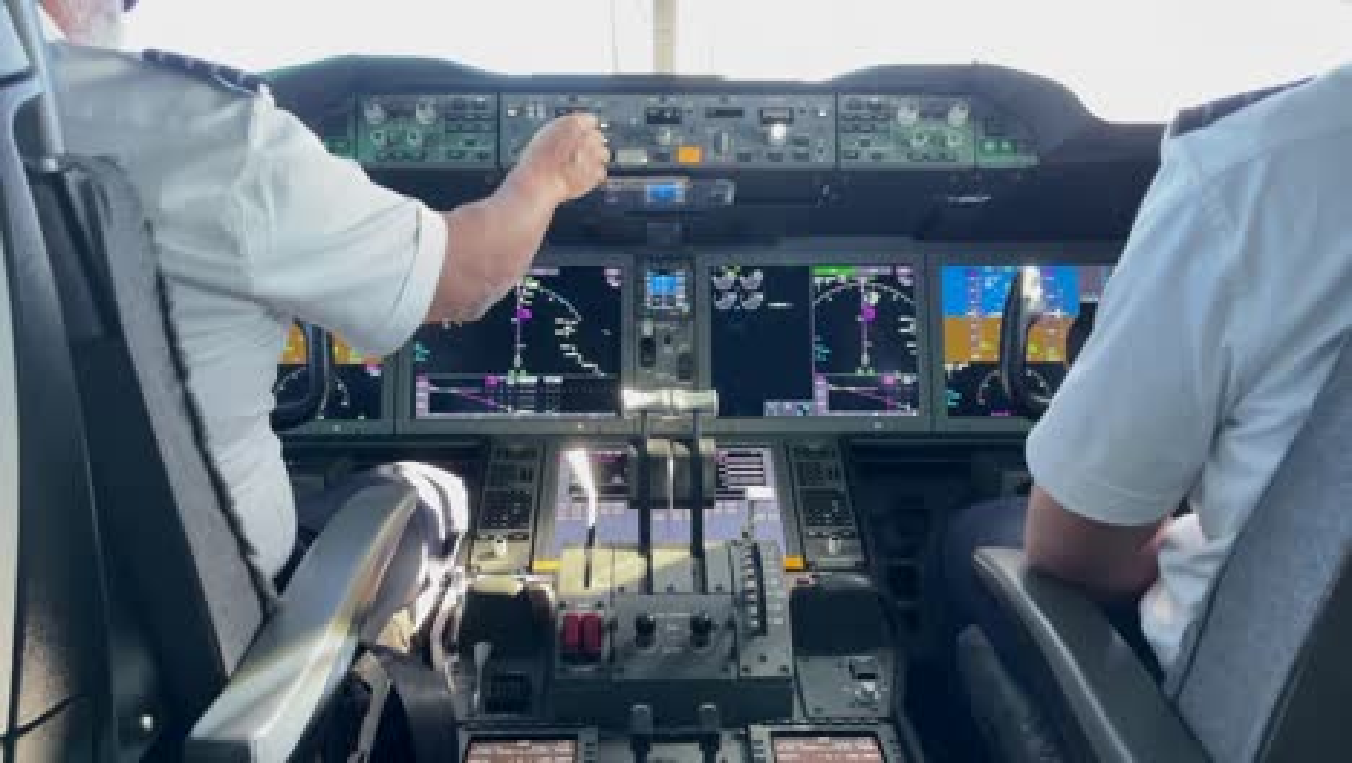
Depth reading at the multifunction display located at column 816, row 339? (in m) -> Approx. 2.75 m.
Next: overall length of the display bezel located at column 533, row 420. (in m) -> Approx. 0.42 m.
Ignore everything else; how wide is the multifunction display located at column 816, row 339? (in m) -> Approx. 0.32 m.
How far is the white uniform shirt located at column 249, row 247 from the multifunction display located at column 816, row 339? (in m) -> Approx. 1.36 m.
